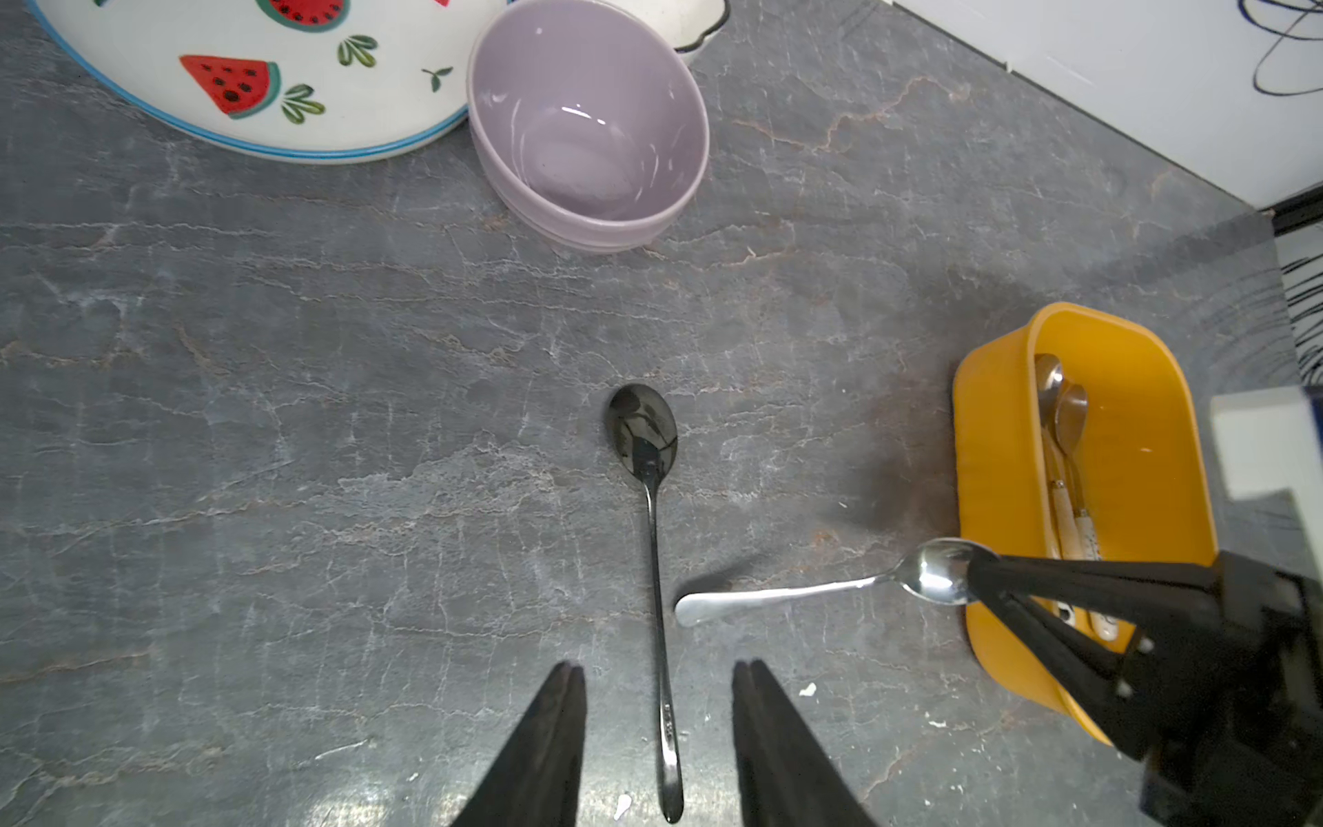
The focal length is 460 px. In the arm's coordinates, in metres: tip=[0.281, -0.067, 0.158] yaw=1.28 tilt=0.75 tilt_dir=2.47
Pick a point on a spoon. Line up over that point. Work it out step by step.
Spoon: pixel (641, 420)
Going straight down, the gripper lands at: (560, 588)
Gap right in the image: about 0.041 m
Gap up in the image: about 0.083 m
Image right, in the arm's axes = (cos(yaw), sin(yaw)) = (cos(1.28), sin(1.28)) = (0.287, 0.958)
Image up, in the arm's axes = (-sin(yaw), cos(yaw)) = (-0.958, 0.287)
Move = gap right * image right + gap up * image up = 0.041 * (0.287, 0.958) + 0.083 * (-0.958, 0.287) = (-0.068, 0.063) m
Goal = tip + move = (0.281, -0.067) + (-0.068, 0.063) = (0.213, -0.004) m
Distance to move = sqrt((-0.068)^2 + 0.063^2) = 0.093 m
Already lined up (within 0.02 m)? 0.093 >= 0.02, so no
